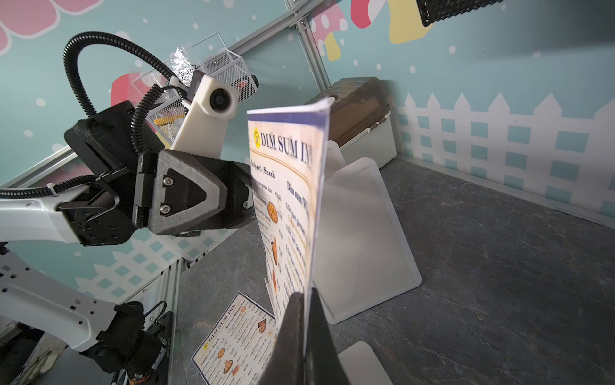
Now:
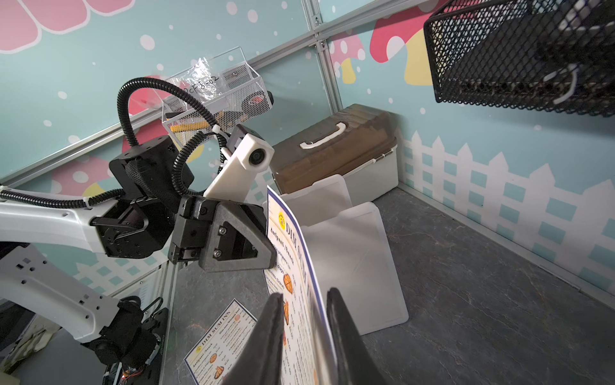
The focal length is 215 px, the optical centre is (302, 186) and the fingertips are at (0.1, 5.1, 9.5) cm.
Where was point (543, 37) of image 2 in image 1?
out of view
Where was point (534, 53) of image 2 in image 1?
out of view
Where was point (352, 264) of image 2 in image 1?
[358, 228]
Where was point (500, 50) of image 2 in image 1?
out of view
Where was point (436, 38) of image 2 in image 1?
out of view
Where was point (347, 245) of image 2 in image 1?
[349, 207]
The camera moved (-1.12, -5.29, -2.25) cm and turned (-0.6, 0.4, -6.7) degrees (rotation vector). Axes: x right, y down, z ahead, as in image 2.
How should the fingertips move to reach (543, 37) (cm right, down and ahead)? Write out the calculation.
In image 1: out of view, so can't triangulate
Depth by eye ≈ 15.0 cm
Right of the camera ≈ 16.9 cm
Down from the camera ≈ -9.7 cm
Offset = (right, down, depth) - fingertips = (16.9, -9.7, 15.0) - (0.1, 5.1, 9.5) = (16.8, -14.8, 5.5) cm
Would the fingertips close on that exact spot? no
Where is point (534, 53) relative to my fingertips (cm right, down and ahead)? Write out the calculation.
In image 1: out of view, so can't triangulate
Depth by eye ≈ 15.8 cm
Right of the camera ≈ 17.1 cm
Down from the camera ≈ -9.1 cm
Offset = (right, down, depth) - fingertips = (17.1, -9.1, 15.8) - (0.1, 5.1, 9.5) = (17.0, -14.2, 6.3) cm
Would the fingertips close on that exact spot? no
